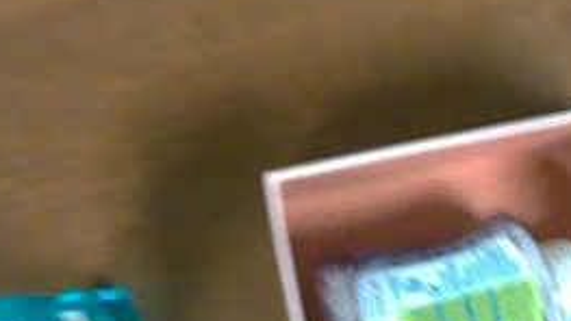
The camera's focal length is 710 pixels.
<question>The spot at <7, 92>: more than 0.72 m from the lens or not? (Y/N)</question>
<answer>N</answer>
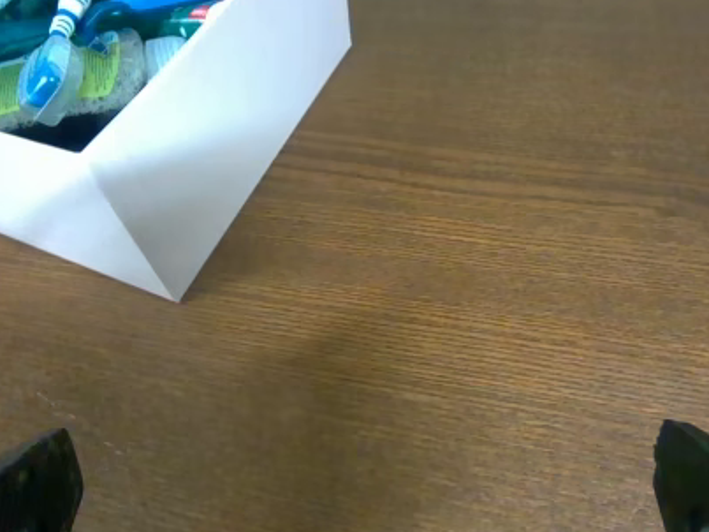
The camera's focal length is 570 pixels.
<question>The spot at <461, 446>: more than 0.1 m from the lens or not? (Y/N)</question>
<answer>Y</answer>
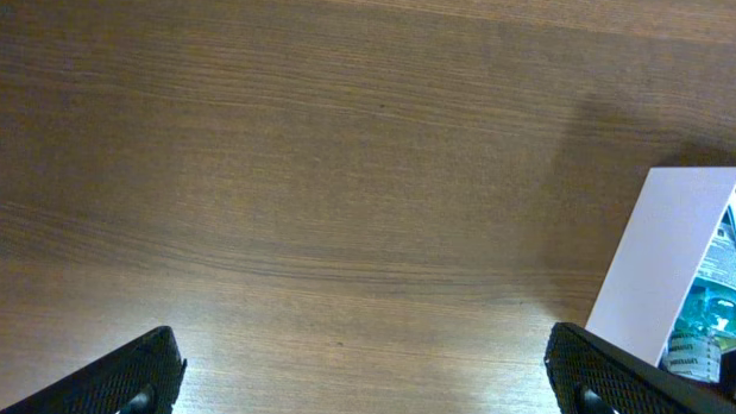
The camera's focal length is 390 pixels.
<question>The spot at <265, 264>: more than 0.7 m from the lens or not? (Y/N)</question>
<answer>N</answer>
